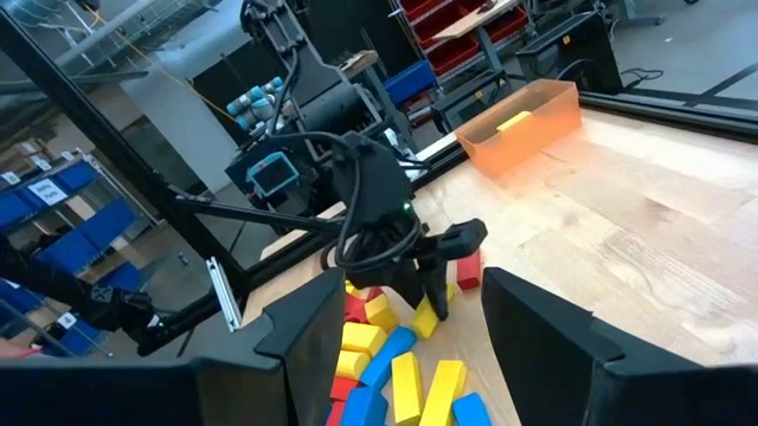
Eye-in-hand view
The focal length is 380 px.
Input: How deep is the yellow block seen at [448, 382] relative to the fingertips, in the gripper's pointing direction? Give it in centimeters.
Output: Around 17.8 centimeters.
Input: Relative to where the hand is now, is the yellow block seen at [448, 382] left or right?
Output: Right.
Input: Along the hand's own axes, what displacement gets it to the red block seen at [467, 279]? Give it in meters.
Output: 0.090 meters right, 0.173 meters down, 0.297 meters forward.
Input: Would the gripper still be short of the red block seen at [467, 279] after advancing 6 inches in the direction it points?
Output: Yes.
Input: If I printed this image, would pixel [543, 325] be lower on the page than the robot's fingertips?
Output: Yes.
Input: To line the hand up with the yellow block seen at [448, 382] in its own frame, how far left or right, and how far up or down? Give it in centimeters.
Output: 5.1 centimeters right, 21.3 centimeters down.
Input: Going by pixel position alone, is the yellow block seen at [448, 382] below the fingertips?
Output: Yes.
